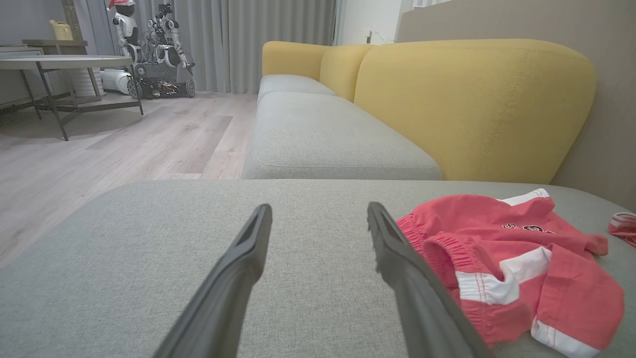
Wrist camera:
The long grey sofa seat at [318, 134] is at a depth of 728 mm.
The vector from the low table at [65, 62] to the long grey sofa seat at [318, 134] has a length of 1716 mm.
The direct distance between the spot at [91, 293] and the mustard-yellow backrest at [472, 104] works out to 825 mm.
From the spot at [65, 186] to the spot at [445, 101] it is 1536 mm.
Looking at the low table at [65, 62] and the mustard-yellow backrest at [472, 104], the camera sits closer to the mustard-yellow backrest.
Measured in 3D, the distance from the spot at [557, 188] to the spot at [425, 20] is 1234 mm.
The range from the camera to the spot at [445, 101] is 739 mm.
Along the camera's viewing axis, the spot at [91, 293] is 215 mm out.
